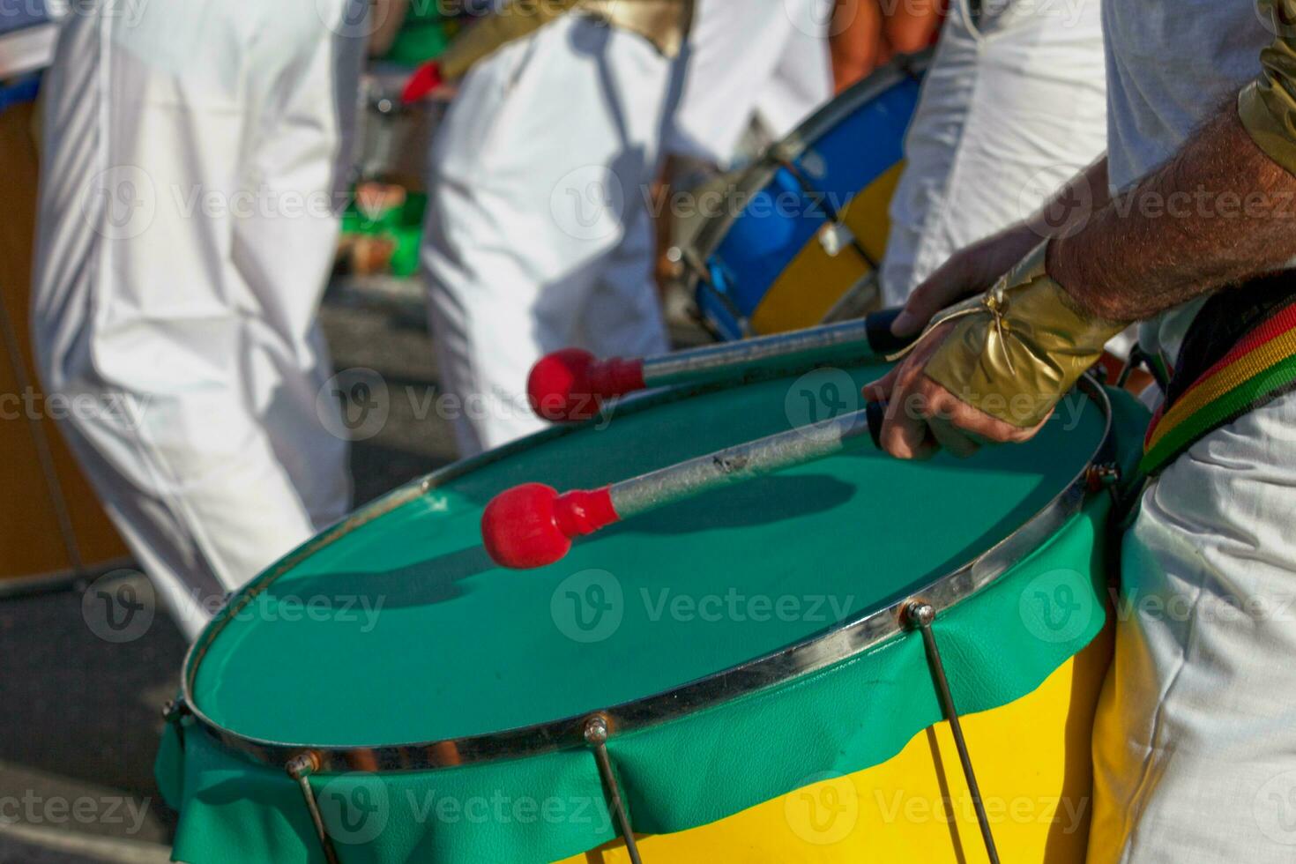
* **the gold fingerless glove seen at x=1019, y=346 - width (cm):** 9
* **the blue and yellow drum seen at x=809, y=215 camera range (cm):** 238
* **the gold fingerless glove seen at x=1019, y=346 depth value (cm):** 153
